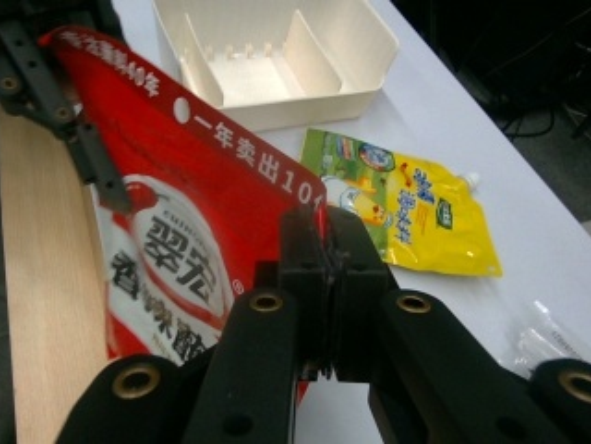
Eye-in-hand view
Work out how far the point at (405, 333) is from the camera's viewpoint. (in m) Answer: approx. 0.064 metres
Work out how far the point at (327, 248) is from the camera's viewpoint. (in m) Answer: approx. 0.088 metres
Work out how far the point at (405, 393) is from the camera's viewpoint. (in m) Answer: approx. 0.063 metres
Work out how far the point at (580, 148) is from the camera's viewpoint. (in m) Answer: approx. 1.696 metres
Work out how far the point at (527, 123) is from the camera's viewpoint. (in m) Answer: approx. 1.703 metres
